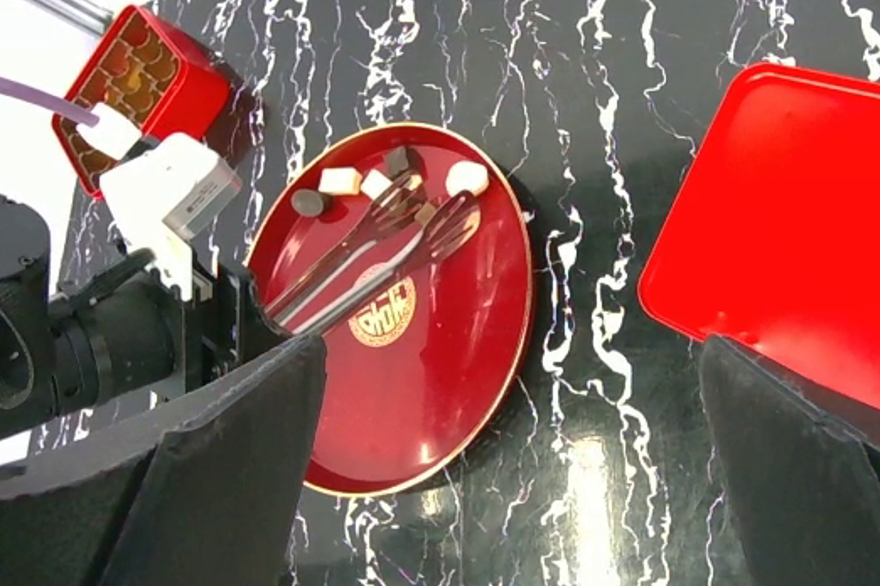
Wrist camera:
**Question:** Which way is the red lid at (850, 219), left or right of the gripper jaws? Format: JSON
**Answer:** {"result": "right"}

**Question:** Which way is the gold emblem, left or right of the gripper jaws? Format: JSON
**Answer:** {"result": "left"}

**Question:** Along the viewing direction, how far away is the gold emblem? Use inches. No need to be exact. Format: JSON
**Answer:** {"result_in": 21}

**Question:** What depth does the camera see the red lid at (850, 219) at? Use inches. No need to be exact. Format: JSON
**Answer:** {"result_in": 16}

